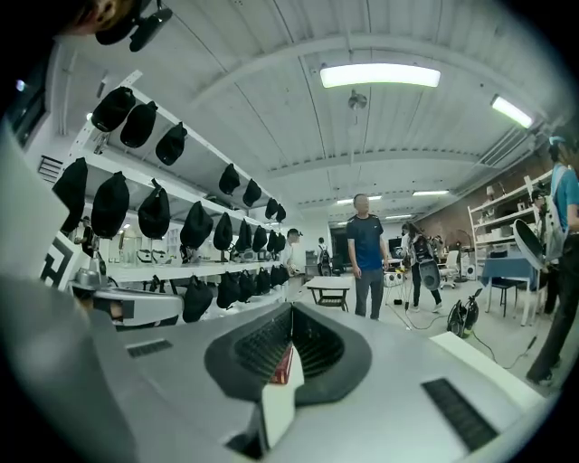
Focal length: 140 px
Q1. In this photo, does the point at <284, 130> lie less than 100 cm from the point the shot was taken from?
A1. nope

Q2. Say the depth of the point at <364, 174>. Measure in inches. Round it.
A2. about 113 in

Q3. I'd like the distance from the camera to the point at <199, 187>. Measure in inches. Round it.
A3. about 50 in

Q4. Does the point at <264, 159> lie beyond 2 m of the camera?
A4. yep

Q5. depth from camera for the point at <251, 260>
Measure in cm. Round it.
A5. about 155 cm

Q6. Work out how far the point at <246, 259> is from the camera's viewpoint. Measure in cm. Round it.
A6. about 157 cm

